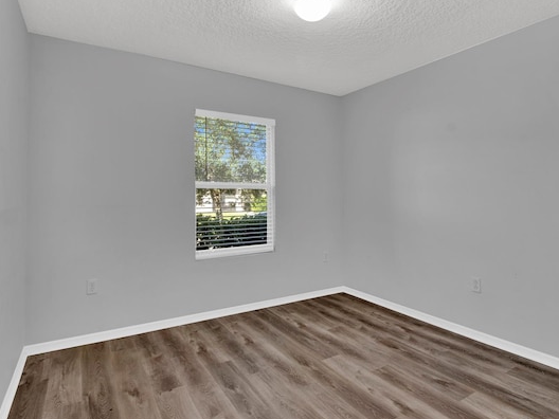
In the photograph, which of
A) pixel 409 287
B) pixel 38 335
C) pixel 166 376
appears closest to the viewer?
pixel 166 376

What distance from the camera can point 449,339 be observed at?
2890 millimetres

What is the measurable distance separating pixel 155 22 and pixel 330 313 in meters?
3.09

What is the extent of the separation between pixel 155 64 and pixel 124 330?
2.47 meters

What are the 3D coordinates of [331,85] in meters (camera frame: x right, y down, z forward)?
(0.62, -1.47, 3.98)

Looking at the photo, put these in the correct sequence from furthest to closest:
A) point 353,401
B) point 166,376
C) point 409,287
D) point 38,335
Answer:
1. point 409,287
2. point 38,335
3. point 166,376
4. point 353,401

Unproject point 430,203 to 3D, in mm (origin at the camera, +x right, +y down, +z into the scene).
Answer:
(1506, -58, 3306)

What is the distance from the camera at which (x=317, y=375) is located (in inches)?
93.2

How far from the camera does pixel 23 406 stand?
2.08 meters

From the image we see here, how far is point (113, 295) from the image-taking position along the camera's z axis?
3.10 meters

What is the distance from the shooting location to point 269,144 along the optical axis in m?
3.97

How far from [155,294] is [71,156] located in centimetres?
141

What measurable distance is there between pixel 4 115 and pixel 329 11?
2.14 meters

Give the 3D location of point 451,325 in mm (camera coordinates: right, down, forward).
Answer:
(1609, 1082, 3083)

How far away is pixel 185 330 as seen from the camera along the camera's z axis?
322 cm

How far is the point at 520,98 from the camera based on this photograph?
2.57m

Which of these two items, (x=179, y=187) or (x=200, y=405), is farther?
(x=179, y=187)

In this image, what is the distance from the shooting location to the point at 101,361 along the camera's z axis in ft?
8.69

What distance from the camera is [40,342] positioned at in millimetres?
2840

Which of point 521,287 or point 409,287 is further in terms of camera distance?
point 409,287

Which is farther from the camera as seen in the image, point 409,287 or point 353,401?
point 409,287

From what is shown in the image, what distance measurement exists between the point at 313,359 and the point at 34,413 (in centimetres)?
177

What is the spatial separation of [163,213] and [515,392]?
308 cm
